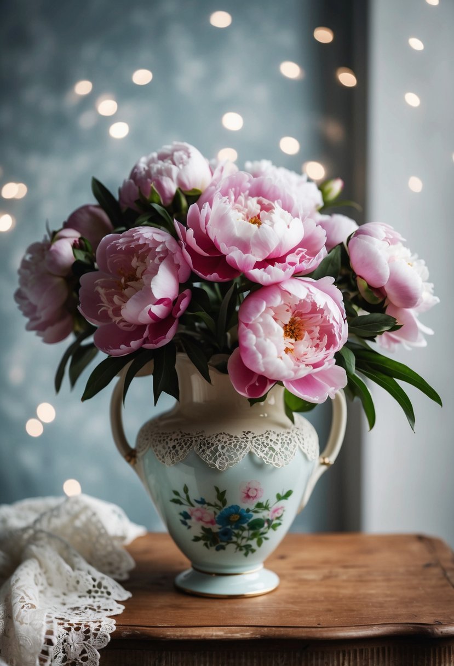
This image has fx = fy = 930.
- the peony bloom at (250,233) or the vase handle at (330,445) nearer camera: peony bloom
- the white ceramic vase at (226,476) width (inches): 9.3
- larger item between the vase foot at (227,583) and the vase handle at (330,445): vase handle
